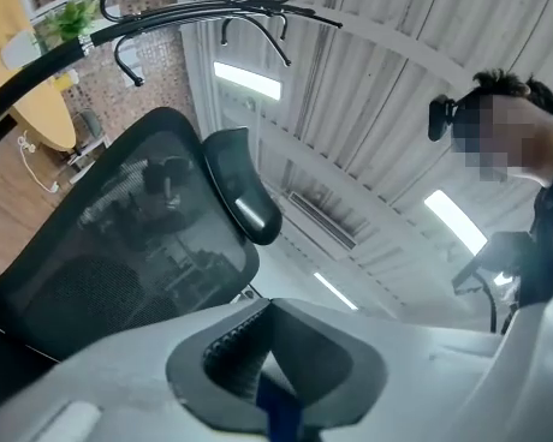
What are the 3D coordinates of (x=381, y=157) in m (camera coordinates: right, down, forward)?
(1.130, -0.652, 1.726)

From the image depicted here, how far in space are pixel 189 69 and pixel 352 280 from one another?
445.3 centimetres

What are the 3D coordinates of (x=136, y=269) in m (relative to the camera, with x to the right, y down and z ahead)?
(-0.235, 0.088, 0.257)

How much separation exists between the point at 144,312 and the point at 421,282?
322.3 centimetres

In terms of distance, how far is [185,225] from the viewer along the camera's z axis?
0.330 meters

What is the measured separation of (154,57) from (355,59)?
8.186 ft

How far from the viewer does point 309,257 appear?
387.2 centimetres

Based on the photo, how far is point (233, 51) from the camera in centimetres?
172.1

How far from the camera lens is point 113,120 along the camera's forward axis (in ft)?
5.730

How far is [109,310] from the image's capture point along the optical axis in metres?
0.220

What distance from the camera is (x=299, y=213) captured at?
2.946 m

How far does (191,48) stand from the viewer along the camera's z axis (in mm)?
1742

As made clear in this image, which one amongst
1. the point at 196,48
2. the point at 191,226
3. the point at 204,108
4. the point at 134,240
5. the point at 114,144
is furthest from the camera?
the point at 204,108

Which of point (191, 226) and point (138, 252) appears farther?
point (191, 226)

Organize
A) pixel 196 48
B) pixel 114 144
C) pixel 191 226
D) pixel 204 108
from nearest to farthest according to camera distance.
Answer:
pixel 114 144
pixel 191 226
pixel 196 48
pixel 204 108

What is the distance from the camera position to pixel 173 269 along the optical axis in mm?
319

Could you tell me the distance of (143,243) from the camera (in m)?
0.263

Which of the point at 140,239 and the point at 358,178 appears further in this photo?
the point at 358,178

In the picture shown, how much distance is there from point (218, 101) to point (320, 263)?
354.4cm

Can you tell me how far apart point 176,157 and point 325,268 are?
3.706 meters

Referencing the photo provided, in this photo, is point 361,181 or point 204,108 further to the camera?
point 204,108

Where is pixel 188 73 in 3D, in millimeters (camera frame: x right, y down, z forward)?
(-1336, -2242, 2067)

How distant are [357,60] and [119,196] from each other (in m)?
1.963
